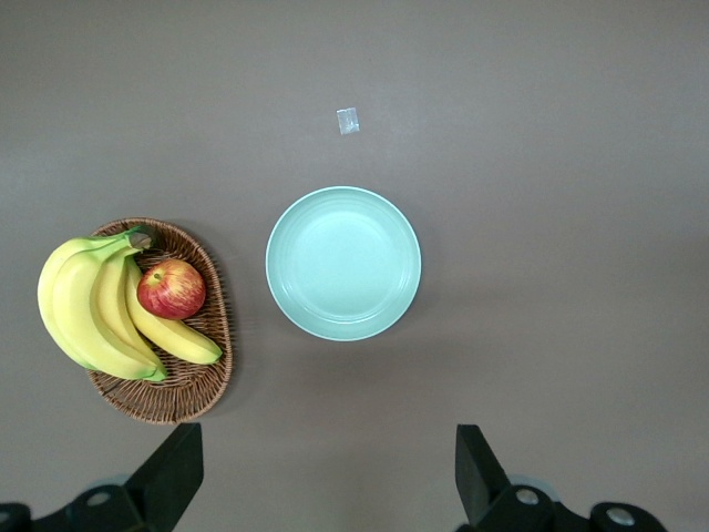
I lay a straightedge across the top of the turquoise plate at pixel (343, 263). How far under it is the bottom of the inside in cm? 2
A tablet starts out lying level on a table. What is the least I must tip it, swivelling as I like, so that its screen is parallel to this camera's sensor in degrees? 9
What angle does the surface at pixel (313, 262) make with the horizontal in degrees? 2
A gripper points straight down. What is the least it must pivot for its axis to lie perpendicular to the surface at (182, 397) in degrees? 33
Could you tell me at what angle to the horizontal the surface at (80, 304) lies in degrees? 46
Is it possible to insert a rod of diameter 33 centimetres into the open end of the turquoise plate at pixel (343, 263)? Nope
